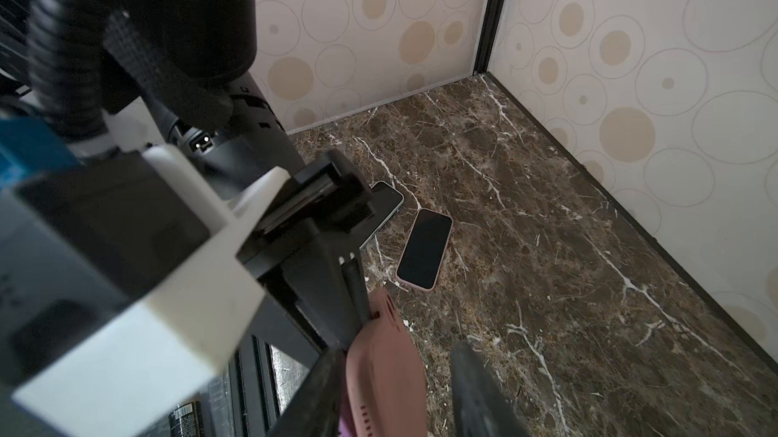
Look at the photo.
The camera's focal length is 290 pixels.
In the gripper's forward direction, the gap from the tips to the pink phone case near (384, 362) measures 0.020 metres.
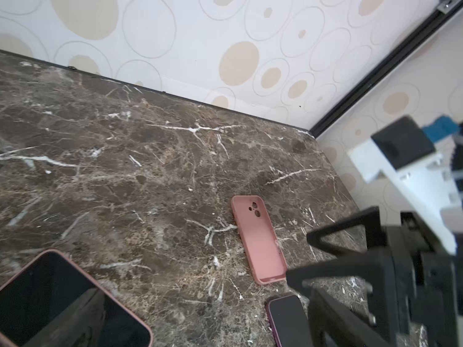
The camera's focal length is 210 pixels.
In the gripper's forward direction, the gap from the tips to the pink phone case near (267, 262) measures 0.200 metres.
